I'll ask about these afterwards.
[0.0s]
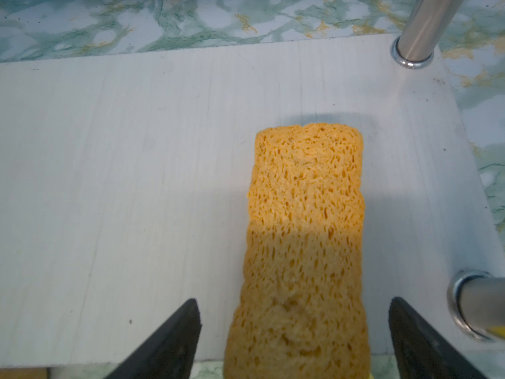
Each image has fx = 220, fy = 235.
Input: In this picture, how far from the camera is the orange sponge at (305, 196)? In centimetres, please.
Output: 9.9cm
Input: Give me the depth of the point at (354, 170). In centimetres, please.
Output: 9.8cm
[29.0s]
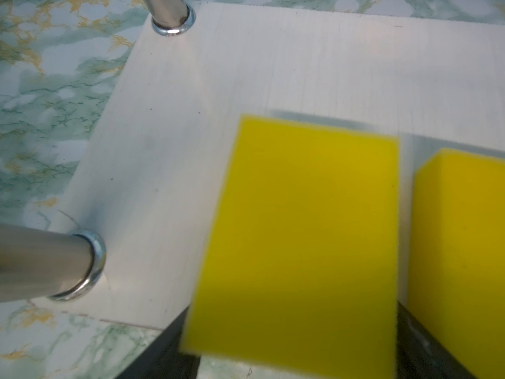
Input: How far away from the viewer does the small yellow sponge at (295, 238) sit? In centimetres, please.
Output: 7.9cm
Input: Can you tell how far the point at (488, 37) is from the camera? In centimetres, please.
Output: 12.0cm
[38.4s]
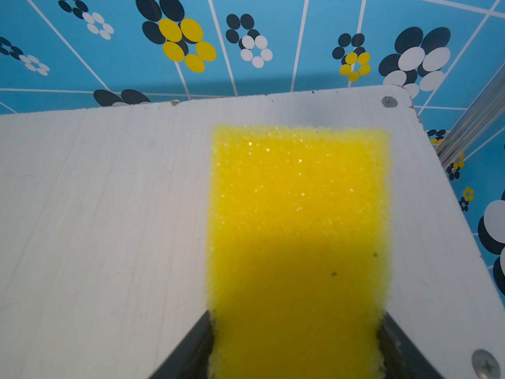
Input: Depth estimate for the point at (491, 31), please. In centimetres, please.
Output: 27.0cm
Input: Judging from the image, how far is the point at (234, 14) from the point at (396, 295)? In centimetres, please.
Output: 38.6cm
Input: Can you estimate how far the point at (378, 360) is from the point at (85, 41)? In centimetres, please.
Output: 54.2cm
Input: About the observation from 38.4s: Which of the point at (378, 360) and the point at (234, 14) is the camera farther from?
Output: The point at (234, 14)
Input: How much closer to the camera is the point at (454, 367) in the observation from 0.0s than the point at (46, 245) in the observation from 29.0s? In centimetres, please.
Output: 5.5cm
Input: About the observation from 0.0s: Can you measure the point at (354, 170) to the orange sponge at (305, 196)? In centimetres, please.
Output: 2.7cm
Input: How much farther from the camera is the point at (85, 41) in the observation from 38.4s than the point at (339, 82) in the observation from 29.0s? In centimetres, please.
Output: 28.4cm
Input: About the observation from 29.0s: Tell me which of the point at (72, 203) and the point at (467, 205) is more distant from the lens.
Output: The point at (72, 203)
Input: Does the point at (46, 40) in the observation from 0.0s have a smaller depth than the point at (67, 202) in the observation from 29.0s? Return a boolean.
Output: False
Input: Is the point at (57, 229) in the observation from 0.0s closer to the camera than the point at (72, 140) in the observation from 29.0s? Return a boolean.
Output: True
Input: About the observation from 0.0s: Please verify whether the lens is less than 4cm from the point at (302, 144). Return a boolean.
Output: False
